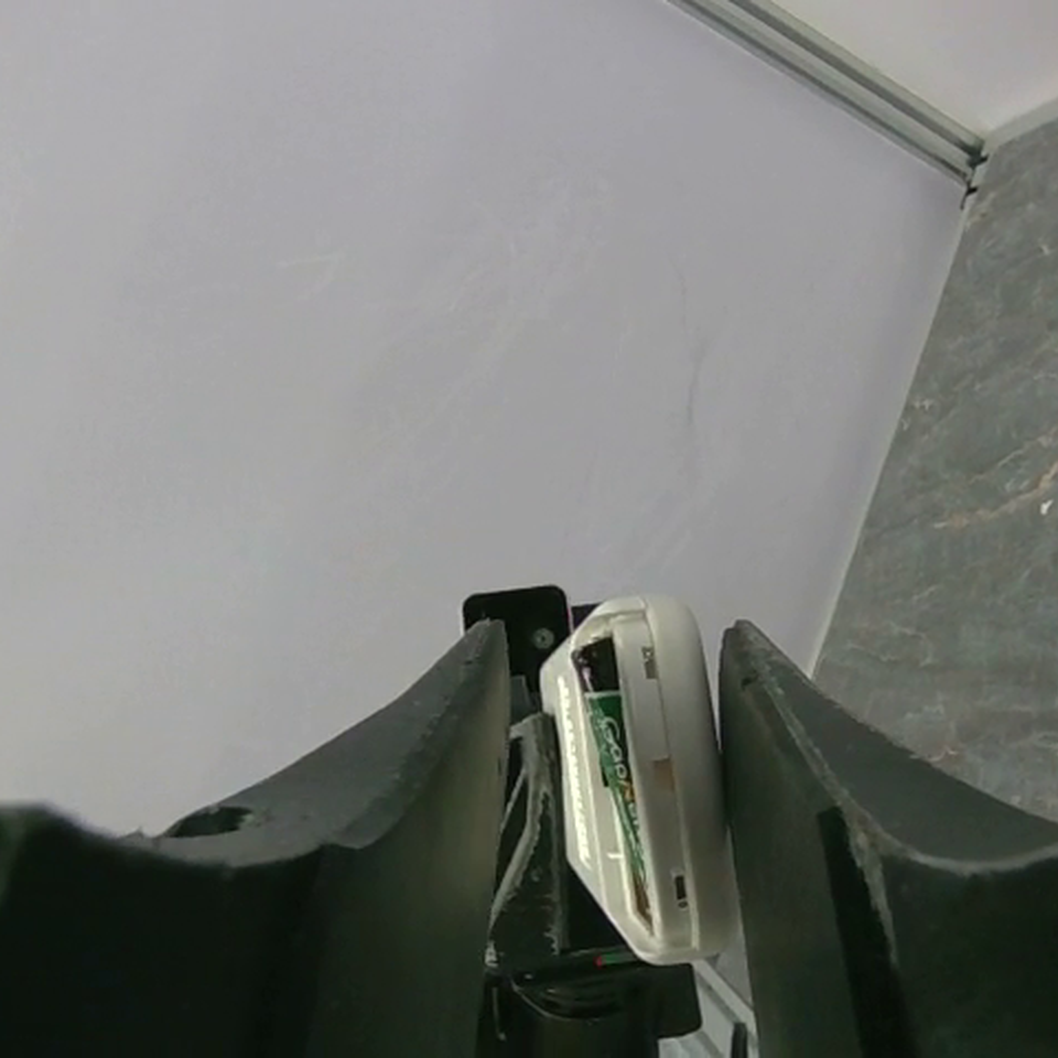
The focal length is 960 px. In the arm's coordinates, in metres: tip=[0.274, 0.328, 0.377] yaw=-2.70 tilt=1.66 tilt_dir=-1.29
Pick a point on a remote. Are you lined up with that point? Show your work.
Remote: at (675, 739)
Spot straight below the gripper: (613, 639)
Error right in the picture ≈ 0.003 m
Error up in the picture ≈ -0.018 m
Picture right, in the arm's axes = (cos(yaw), sin(yaw)) = (cos(-2.70), sin(-2.70)) = (-0.904, -0.427)
Picture up, in the arm's axes = (-sin(yaw), cos(yaw)) = (0.427, -0.904)
Move = error right × picture right + error up × picture up = 0.003 × (-0.904, -0.427) + (-0.018) × (0.427, -0.904) = (-0.010, 0.015) m
Target = tip + move = (0.274, 0.328) + (-0.010, 0.015) = (0.264, 0.343) m
Distance to move = √((-0.010)² + 0.015²) = 0.018 m
Lined up (within 0.02 m)? 0.018 < 0.02, so yes
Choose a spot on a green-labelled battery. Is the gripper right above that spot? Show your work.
Green-labelled battery: at (611, 776)
Spot straight below the gripper: (613, 639)
Error right in the picture ≈ -0.016 m
Error up in the picture ≈ -0.013 m
Picture right, in the arm's axes = (cos(yaw), sin(yaw)) = (cos(-2.70), sin(-2.70)) = (-0.904, -0.427)
Picture up, in the arm's axes = (-sin(yaw), cos(yaw)) = (0.427, -0.904)
Move = error right × picture right + error up × picture up = -0.016 × (-0.904, -0.427) + (-0.013) × (0.427, -0.904) = (0.009, 0.019) m
Target = tip + move = (0.274, 0.328) + (0.009, 0.019) = (0.283, 0.347) m
Distance to move = √(0.009² + 0.019²) = 0.021 m
Lined up (within 0.02 m)? 0.021 ≥ 0.02, so no
